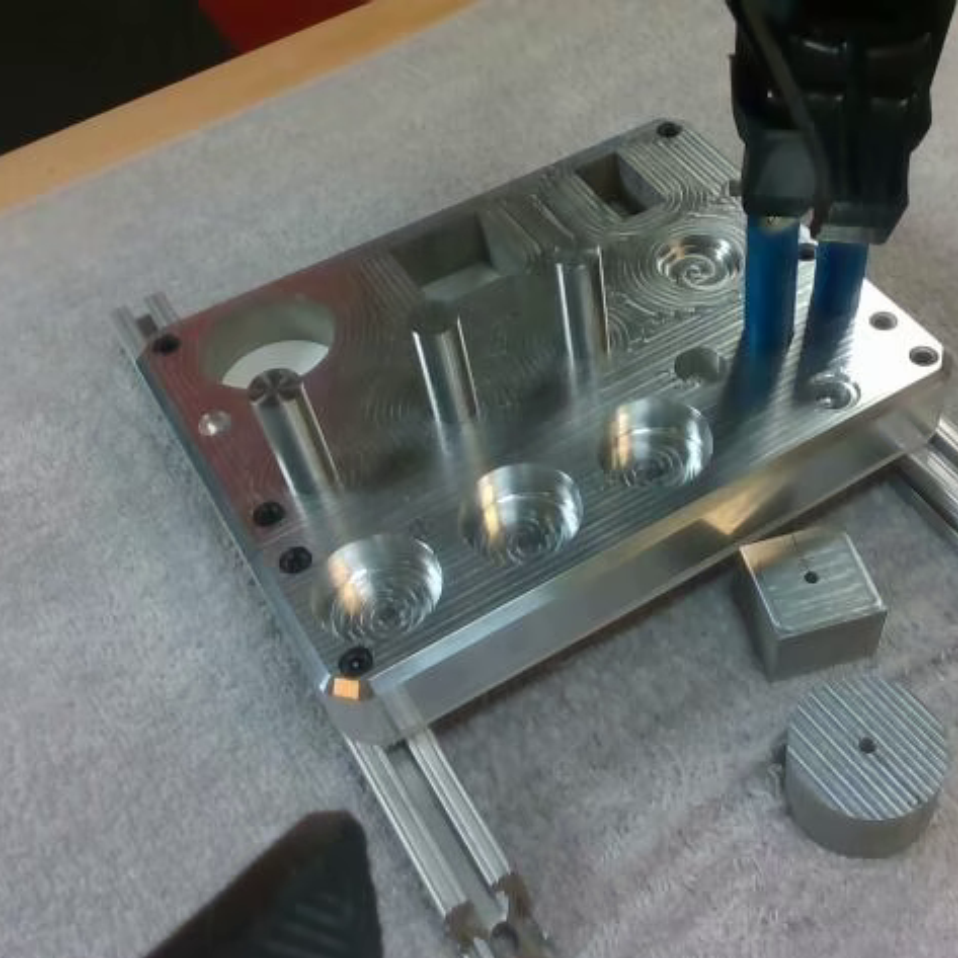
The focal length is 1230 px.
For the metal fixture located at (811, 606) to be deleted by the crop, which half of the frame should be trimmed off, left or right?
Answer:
Right.
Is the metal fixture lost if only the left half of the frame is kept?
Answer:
Yes.
